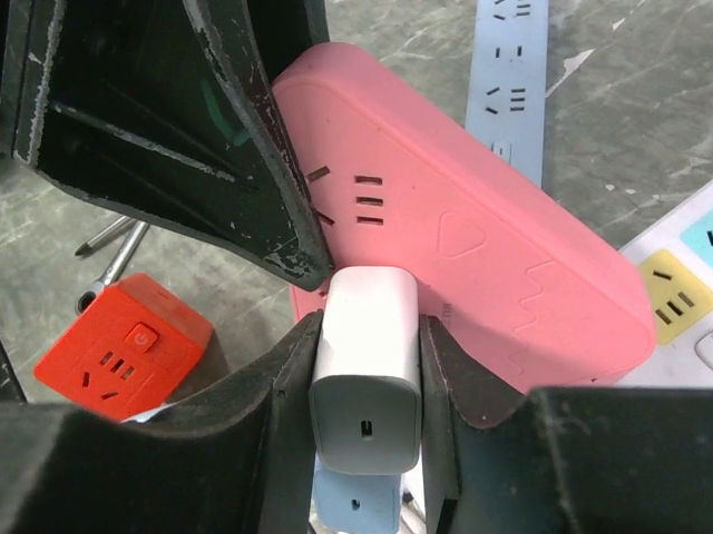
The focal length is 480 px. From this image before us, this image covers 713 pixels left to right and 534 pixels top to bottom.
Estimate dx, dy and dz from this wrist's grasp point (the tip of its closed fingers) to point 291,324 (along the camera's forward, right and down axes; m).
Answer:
(0.151, -0.045, 0.017)

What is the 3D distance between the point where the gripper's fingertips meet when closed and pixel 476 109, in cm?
17.8

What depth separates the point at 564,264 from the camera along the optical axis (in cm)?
13.0

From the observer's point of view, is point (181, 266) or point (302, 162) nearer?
point (302, 162)

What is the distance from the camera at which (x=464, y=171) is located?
0.402 ft

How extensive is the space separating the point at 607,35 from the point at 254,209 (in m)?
0.280

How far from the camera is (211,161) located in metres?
0.125

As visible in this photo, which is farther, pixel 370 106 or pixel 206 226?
pixel 206 226

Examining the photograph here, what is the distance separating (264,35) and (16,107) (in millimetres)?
66

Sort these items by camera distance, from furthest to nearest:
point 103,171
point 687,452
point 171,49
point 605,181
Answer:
point 605,181, point 103,171, point 171,49, point 687,452

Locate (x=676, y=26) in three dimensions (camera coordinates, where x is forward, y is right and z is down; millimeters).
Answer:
(279, 197, -148)

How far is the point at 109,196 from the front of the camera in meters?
0.131

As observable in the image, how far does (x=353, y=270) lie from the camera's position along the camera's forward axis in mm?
141

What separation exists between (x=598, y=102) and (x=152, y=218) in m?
0.262

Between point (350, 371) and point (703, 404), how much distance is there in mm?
84

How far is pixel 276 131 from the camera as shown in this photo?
0.118m

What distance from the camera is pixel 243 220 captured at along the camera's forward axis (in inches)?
5.38

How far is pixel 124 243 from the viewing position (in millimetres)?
366

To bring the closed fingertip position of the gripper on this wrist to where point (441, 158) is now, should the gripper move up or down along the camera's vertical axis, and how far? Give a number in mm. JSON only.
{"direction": "up", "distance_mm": 46}

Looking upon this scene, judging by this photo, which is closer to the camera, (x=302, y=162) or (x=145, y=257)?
(x=302, y=162)

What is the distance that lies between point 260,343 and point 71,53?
0.217 m

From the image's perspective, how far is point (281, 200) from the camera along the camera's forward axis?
12.9 cm

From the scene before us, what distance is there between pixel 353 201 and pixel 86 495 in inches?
3.95

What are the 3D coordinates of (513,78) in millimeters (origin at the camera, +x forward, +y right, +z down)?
(273, 91, -110)

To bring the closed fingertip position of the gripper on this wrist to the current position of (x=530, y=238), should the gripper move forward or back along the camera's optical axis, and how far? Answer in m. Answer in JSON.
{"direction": "back", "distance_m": 0.022}

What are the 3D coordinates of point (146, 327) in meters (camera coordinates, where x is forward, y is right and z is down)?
(0.252, -0.106, 0.031)

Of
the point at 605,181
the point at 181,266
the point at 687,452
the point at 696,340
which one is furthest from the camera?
the point at 181,266
